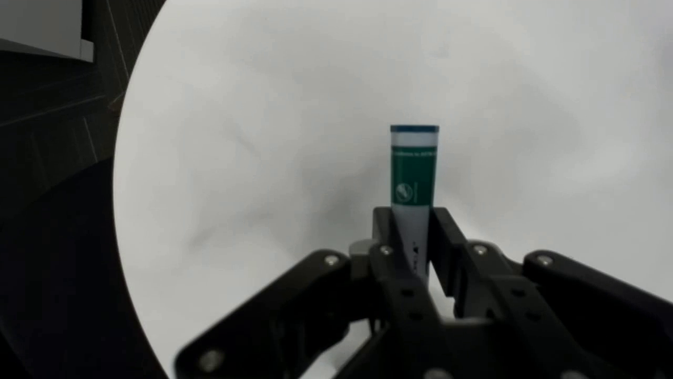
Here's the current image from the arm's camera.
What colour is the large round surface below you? The large round surface is white.
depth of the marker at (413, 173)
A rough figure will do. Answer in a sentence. The camera is 0.16 m from the marker at (413, 173).
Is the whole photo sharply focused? No, the photo looks soft and somewhat blurry.
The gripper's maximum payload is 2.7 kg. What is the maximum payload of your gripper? 2.7 kg
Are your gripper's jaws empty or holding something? Holding something
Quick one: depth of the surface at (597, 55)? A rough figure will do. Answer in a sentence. It's 0.29 m away.
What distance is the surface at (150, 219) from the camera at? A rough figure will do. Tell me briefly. Around 0.36 m.
